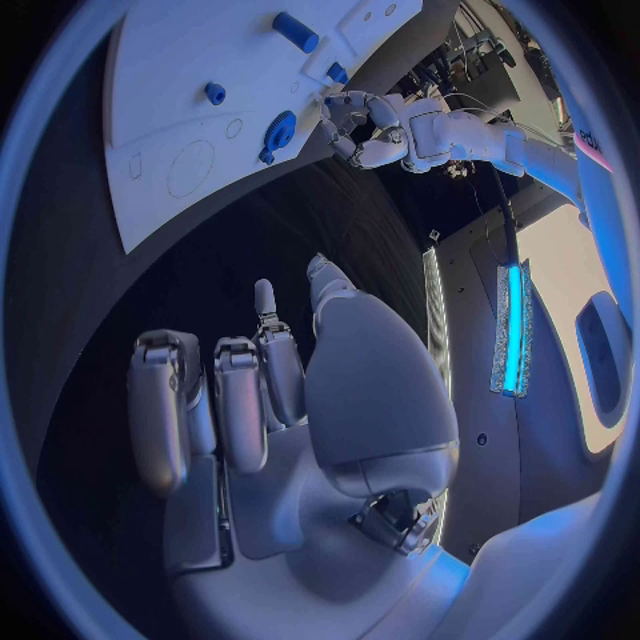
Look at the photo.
Would you say the point at x=178, y=180 is behind the point at x=264, y=124, depth-wise, from the camera's view?
No
Find the depth of the point at x=223, y=136. In inches, please. Digits only.
6.9
does the point at x=222, y=140 exceed 15 inches in distance from the camera
No
